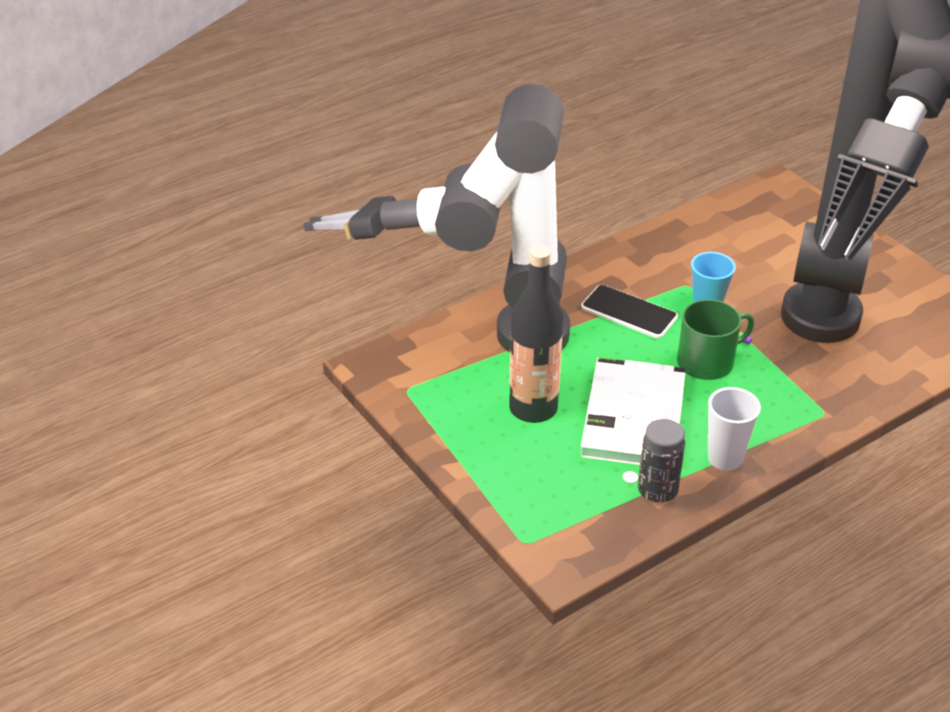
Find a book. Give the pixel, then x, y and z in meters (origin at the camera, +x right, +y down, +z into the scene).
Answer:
[628, 407], at (0.234, 0.078, 2.164)

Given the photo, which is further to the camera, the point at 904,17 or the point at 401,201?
the point at 401,201

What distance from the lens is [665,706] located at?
2604 mm

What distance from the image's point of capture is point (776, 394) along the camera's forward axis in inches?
87.36

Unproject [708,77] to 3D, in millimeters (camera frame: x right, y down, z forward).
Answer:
(703, -836, 4272)

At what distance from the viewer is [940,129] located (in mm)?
4064

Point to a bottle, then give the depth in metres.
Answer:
(536,344), 2.063 metres

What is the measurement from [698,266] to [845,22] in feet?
8.145

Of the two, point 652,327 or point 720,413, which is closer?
point 720,413

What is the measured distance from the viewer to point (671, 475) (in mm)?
2006

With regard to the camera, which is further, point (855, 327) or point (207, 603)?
point (207, 603)

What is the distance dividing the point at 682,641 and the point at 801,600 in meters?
0.265

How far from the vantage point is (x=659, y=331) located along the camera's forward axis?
231.7cm

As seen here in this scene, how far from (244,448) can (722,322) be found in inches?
49.13

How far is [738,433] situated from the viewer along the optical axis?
2032 mm

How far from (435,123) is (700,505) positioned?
2261 mm

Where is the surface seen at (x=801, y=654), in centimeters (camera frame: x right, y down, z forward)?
(61.8, 56.6, 269.2)

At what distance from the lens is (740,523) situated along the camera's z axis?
9.643 ft

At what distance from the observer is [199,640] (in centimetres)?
271.2
